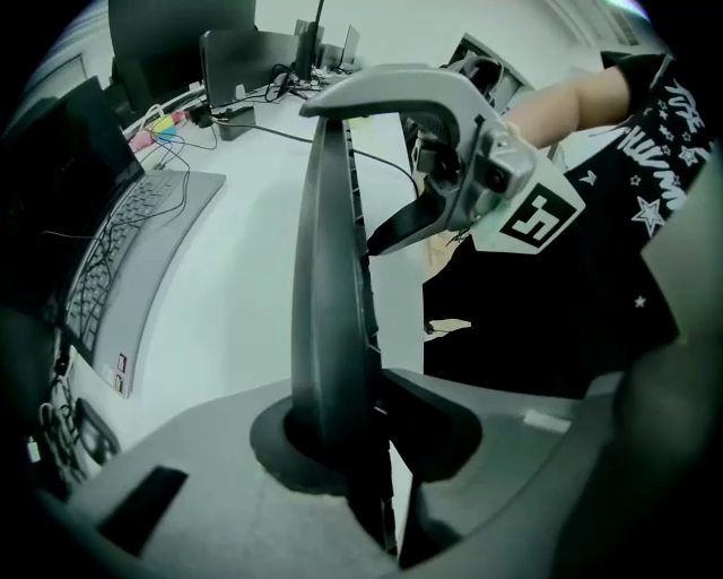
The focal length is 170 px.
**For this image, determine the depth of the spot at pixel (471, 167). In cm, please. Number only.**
9.3

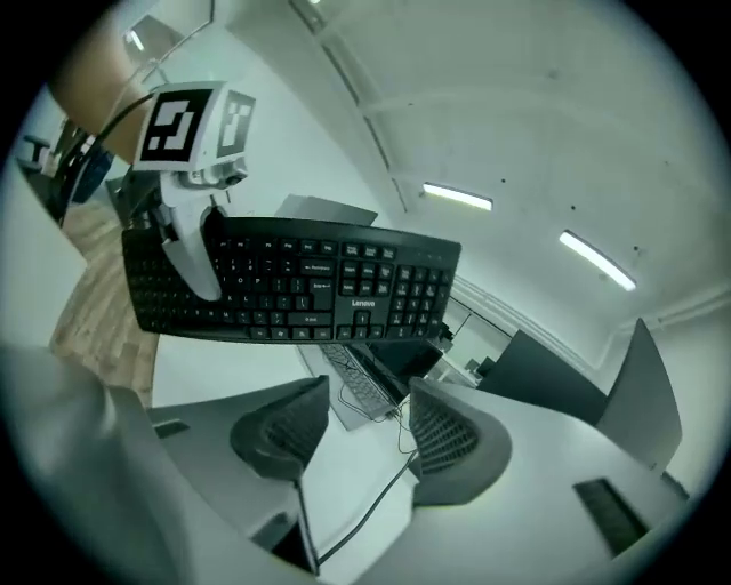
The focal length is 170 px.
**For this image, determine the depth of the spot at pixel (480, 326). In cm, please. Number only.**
299.5

